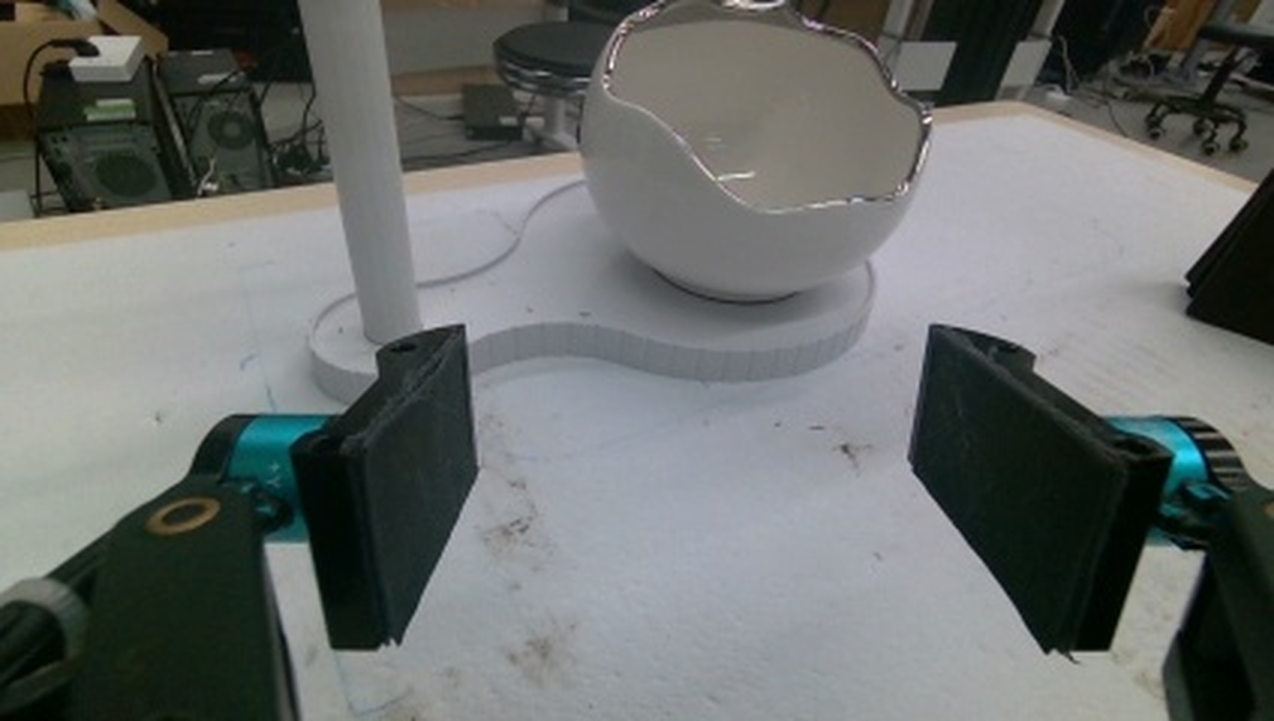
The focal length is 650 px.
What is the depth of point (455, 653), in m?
0.162
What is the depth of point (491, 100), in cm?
234.8
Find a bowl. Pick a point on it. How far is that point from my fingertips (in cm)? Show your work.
Where the fingertips would meet: pixel (693, 403), depth ≈ 11.4 cm
Bowl: pixel (752, 166), depth ≈ 31.1 cm
Ahead = object depth − fingertip depth = 31.1 − 11.4 = 19.7 cm
Right of the fingertips ≈ 4.5 cm
Down from the fingertips ≈ -10.0 cm
Distance = √(ahead² + right² + down²) = √(19.7² + 4.5² + (-10.0)²) = 22.5 cm
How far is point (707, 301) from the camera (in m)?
0.275
